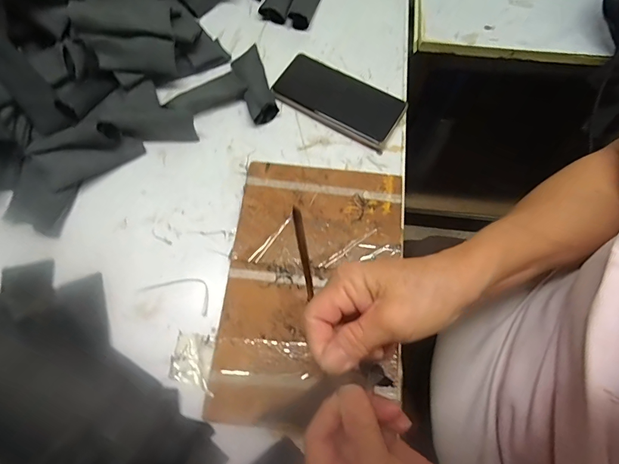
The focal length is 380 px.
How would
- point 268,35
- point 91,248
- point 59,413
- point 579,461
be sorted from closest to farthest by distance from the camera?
point 579,461 → point 59,413 → point 91,248 → point 268,35

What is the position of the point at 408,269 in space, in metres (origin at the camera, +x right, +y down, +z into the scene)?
(0.061, 0.023, 0.234)

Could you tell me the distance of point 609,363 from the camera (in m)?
0.210

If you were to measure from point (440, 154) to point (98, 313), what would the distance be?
0.837 meters

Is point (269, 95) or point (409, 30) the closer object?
point (269, 95)

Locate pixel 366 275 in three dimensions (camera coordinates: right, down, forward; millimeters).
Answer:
(35, 27, 232)

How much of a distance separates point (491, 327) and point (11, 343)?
0.454 meters

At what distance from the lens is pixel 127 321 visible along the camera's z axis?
1.257 ft

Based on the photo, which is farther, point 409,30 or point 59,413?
point 409,30

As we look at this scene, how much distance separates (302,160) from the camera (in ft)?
1.499

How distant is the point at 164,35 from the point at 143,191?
0.597ft

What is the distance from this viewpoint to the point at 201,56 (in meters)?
0.490

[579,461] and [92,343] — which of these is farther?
[92,343]

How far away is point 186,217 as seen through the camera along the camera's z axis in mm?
430

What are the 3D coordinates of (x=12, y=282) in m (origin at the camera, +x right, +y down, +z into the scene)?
(-0.312, 0.054, 0.398)

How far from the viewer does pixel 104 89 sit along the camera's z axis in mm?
462

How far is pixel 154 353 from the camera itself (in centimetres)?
37.2

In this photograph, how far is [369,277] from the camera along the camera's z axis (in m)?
0.232

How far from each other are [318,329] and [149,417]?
0.212 meters

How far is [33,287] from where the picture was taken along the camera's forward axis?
39.5 cm

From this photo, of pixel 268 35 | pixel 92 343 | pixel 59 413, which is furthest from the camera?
pixel 268 35

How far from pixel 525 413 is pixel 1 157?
1.844ft

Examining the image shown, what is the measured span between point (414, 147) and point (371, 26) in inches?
18.22
